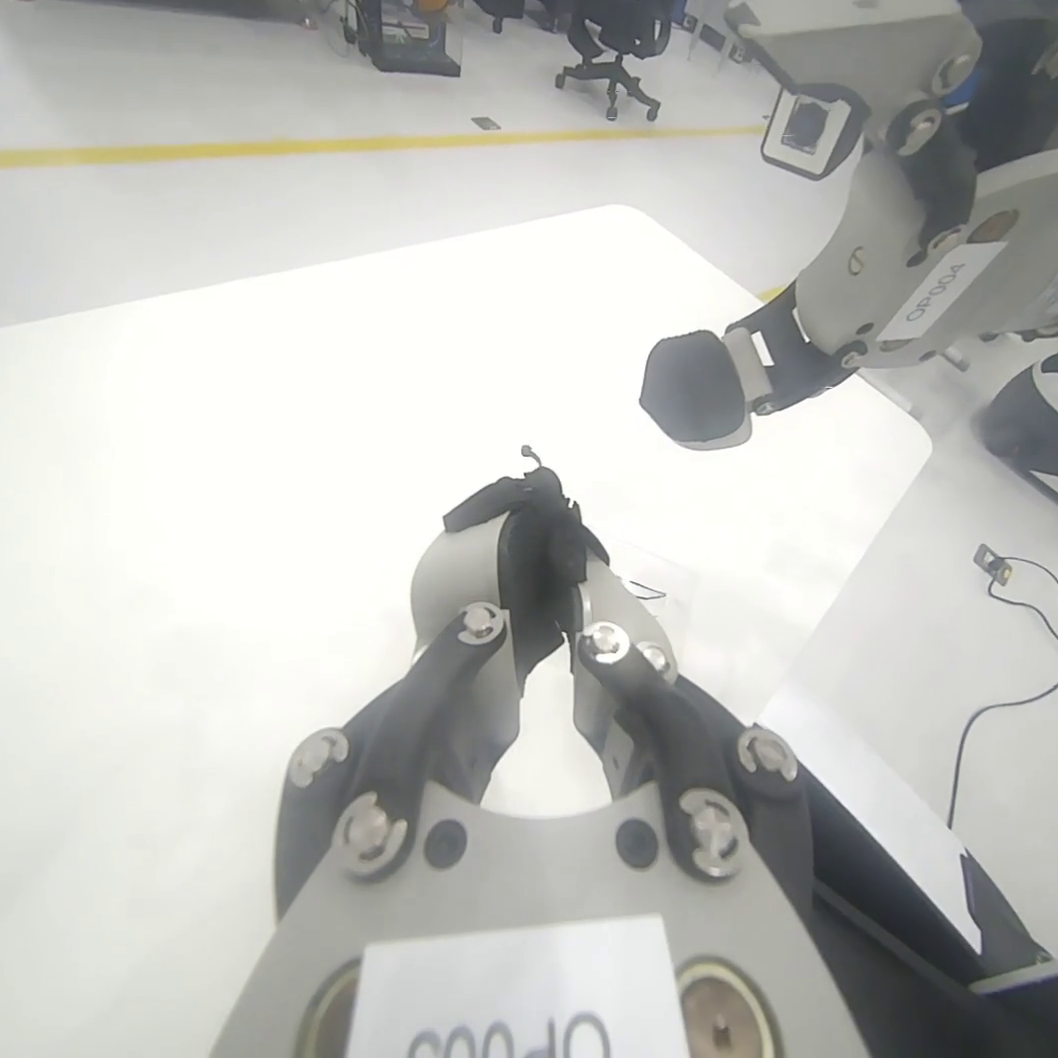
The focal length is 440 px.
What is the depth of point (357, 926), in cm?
5.3
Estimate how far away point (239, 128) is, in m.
1.706
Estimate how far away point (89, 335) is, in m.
0.356
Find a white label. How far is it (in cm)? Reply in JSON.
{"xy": [573, 990], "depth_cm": 4.8}
